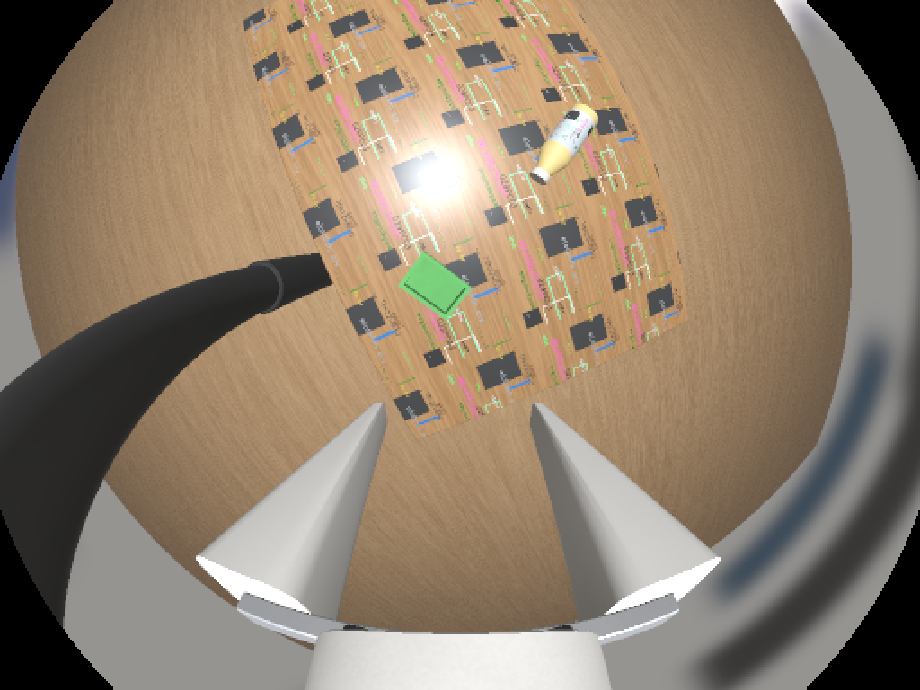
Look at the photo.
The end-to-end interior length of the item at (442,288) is 0.077 meters.
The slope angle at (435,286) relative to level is 0°.
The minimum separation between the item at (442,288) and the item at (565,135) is 0.193 meters.
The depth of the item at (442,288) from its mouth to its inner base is 0.022 meters.
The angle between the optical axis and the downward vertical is 19°.
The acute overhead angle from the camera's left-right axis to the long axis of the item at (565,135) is 56°.
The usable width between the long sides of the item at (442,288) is 0.050 meters.
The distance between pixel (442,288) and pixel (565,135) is 0.304 meters.
